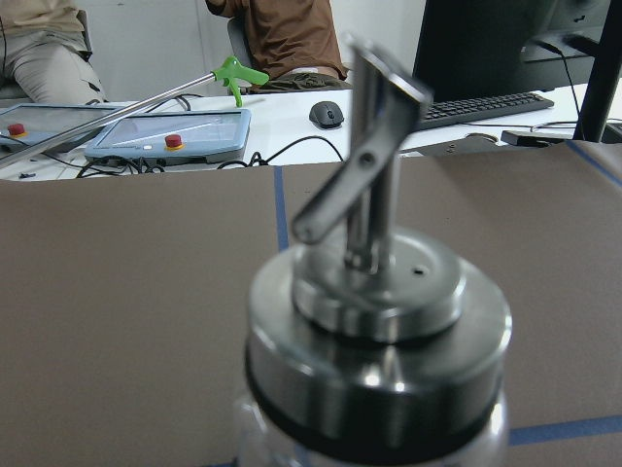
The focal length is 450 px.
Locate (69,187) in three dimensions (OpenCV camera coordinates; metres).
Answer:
(-0.294, -0.054, 0.543)

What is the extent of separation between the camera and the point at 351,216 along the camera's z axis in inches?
6.42

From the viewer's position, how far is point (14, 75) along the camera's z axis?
1392 millimetres

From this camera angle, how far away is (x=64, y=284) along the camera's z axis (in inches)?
15.28

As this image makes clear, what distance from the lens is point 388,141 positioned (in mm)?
148

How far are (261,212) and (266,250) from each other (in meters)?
0.07

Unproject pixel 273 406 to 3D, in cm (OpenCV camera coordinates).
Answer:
(-1.4, 6.4, 16.5)

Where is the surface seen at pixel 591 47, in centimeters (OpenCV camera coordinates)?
(43.6, -28.9, 69.9)

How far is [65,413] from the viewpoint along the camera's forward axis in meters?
0.28

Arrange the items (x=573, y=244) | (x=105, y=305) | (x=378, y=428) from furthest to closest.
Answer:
(x=573, y=244) → (x=105, y=305) → (x=378, y=428)

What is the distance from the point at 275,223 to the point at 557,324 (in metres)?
0.27

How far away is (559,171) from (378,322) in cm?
51.0

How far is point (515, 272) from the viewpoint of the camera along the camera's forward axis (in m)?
0.40

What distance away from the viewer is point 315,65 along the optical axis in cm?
183.6

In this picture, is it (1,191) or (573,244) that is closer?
(573,244)

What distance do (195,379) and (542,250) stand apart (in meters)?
0.33

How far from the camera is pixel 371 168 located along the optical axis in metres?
0.15

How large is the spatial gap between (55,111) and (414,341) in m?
1.13

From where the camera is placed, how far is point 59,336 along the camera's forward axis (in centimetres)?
33.8

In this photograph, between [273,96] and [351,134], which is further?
[273,96]

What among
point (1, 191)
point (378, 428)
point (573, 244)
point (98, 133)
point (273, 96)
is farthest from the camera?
point (273, 96)

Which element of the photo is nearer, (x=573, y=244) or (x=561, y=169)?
(x=573, y=244)

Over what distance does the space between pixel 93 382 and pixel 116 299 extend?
85 mm
